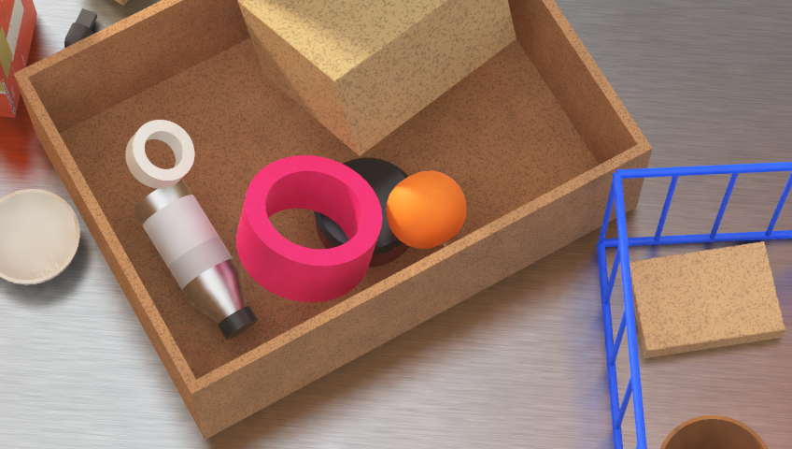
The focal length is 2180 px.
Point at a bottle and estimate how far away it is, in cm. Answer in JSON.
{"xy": [196, 256], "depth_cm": 171.9}
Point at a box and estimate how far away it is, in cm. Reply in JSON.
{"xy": [705, 299], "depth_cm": 174.1}
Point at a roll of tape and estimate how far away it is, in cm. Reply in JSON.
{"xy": [171, 138], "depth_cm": 173.1}
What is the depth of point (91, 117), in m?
1.820
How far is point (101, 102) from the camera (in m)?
1.806
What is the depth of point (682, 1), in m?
1.862
